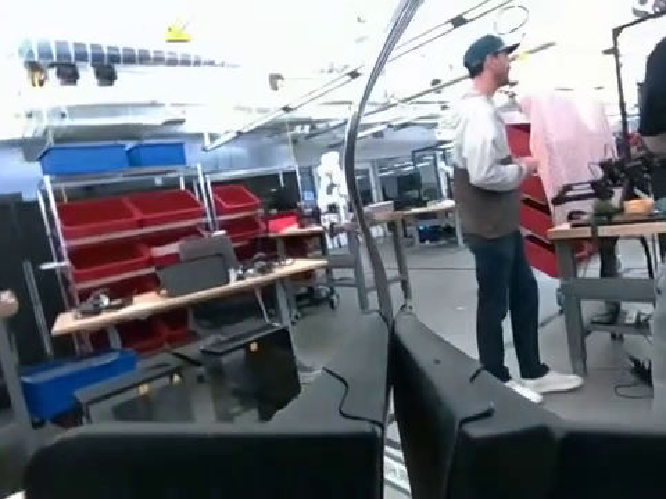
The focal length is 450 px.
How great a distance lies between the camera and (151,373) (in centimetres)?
223.4

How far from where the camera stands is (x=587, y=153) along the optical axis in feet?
9.899

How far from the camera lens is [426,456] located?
72 millimetres

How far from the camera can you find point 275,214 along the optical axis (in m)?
5.020

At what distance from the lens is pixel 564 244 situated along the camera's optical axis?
2385 mm

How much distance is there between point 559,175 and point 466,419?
330.1cm

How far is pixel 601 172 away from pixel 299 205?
3.217m

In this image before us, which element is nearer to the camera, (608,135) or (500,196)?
(500,196)

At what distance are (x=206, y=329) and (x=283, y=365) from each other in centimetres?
103.8

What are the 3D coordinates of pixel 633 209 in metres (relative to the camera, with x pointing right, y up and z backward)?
(1.501, 0.197, -2.169)

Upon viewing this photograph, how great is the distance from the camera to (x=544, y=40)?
4565 mm

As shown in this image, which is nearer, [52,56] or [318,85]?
[52,56]

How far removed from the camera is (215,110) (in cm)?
535.0

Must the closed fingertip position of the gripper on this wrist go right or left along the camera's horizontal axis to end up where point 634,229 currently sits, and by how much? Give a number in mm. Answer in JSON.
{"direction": "right", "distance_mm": 1358}

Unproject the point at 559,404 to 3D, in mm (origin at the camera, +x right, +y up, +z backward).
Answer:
(1146, -781, -2204)

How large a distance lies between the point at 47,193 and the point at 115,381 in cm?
194.5

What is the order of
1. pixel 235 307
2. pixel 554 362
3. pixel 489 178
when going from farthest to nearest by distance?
pixel 235 307 > pixel 554 362 > pixel 489 178

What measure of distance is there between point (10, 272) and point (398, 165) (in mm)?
4272

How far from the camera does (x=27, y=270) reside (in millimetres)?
3795

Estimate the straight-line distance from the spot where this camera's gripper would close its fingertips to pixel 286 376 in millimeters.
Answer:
2666

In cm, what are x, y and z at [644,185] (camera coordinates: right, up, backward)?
(169.5, 35.1, -235.8)

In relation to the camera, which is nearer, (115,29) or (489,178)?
(489,178)

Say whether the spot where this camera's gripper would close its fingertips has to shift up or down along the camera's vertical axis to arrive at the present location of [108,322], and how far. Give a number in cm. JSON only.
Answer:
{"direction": "down", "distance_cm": 41.8}

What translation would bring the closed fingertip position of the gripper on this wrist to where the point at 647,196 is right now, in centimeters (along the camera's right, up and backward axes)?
(167.6, 30.6, -222.0)

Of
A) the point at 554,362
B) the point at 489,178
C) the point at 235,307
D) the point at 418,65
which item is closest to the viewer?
the point at 489,178

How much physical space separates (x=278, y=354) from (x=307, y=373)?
692 millimetres

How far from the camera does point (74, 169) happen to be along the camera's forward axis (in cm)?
341.9
